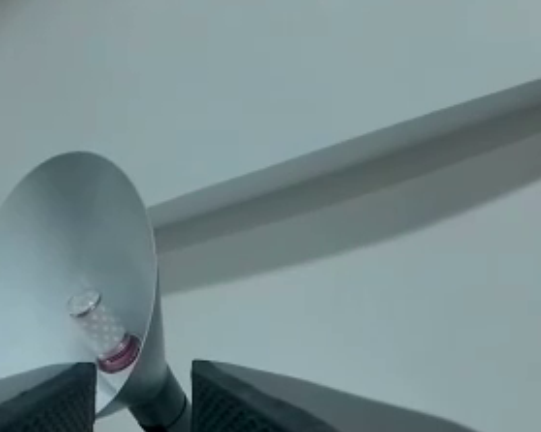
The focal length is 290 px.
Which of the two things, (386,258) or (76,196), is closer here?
(76,196)

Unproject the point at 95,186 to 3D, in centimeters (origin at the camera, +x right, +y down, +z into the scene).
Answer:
(-10.1, -1.8, 15.2)

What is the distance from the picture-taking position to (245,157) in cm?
50.1

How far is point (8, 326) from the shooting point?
118 millimetres

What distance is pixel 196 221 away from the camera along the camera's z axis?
64.4 centimetres

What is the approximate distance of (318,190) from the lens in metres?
0.649

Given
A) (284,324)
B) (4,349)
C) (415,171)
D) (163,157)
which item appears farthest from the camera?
(415,171)

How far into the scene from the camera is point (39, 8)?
2.214ft

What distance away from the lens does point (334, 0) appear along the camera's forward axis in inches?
22.45

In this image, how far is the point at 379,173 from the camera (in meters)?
0.651

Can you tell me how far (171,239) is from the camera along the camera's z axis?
2.090 feet

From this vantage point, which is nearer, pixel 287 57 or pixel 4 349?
pixel 4 349

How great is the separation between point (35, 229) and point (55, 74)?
0.714 metres

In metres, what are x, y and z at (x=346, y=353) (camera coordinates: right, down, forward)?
(0.157, 0.258, 0.570)

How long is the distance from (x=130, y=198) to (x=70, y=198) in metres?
0.046

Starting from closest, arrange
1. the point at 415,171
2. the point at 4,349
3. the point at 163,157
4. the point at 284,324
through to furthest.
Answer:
the point at 4,349 → the point at 163,157 → the point at 284,324 → the point at 415,171

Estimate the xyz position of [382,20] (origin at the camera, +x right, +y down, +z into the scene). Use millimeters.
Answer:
(247, -372, 552)

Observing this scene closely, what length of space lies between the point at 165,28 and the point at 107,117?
0.847 ft

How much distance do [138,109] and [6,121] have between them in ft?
1.496

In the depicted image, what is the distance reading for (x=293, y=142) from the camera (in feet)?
1.649

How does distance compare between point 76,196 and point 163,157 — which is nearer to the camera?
point 76,196

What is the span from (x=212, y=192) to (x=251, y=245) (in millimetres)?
157

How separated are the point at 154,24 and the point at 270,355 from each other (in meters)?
0.783
